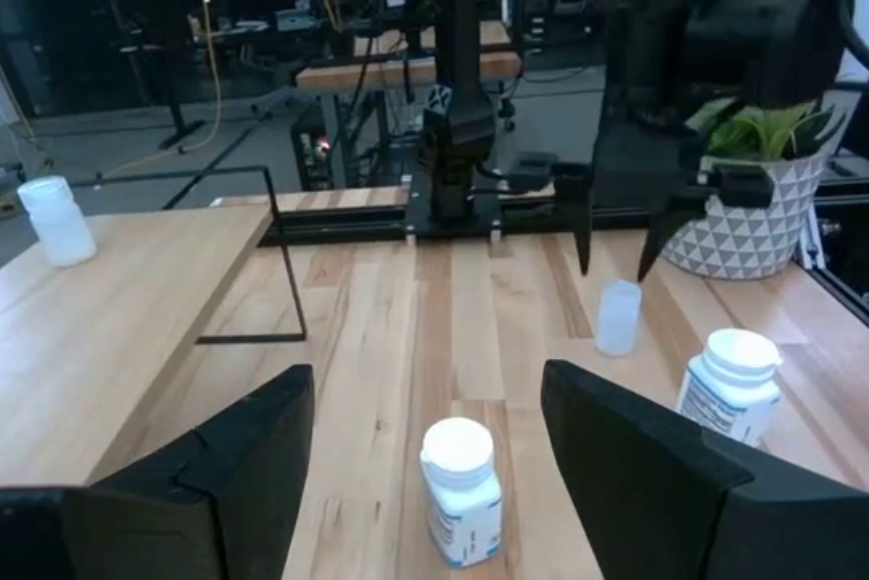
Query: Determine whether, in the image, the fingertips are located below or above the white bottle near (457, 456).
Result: Above.
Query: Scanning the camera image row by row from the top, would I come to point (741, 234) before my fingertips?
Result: Yes.
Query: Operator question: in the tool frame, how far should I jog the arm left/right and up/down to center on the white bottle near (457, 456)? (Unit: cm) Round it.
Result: Right 3 cm and down 13 cm.
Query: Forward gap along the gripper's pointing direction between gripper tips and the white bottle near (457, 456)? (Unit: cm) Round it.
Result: 14 cm.
